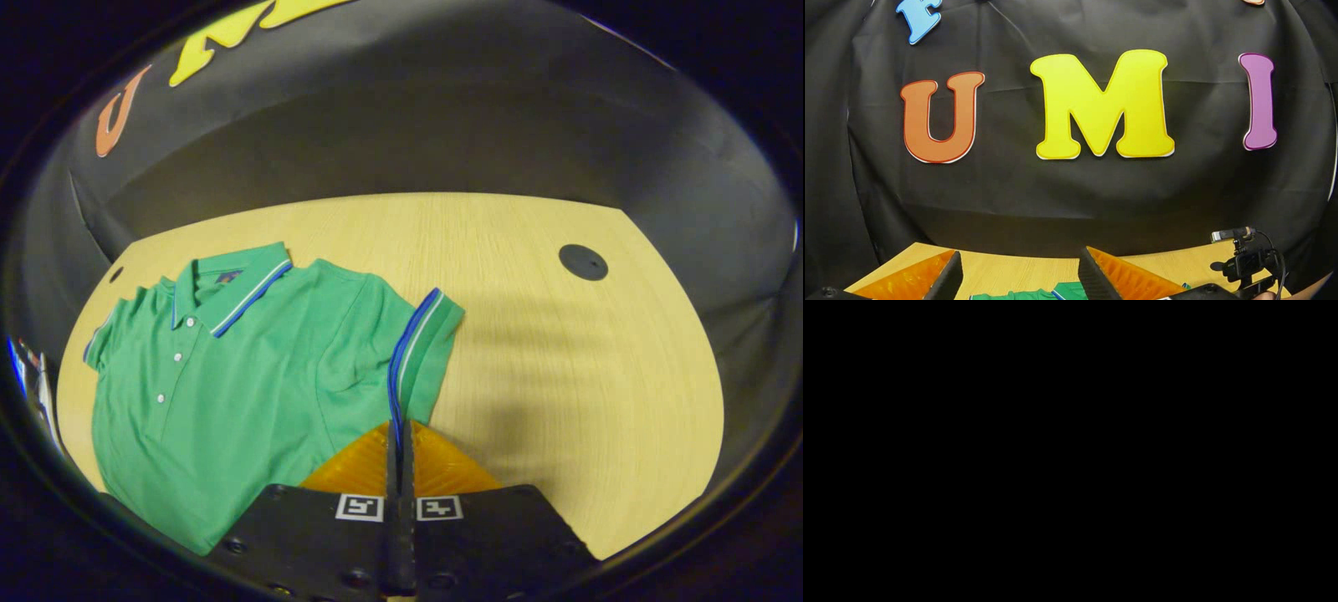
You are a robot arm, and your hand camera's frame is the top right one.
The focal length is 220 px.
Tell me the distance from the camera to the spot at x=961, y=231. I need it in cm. about 53.6 centimetres
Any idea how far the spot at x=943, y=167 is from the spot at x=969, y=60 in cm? about 34.4 centimetres
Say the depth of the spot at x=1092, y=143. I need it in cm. about 50.3 centimetres
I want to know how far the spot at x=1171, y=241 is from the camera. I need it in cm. about 54.6 centimetres
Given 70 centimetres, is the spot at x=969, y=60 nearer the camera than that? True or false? true
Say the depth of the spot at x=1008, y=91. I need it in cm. about 49.8 centimetres
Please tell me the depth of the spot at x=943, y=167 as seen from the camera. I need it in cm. about 51.8 centimetres
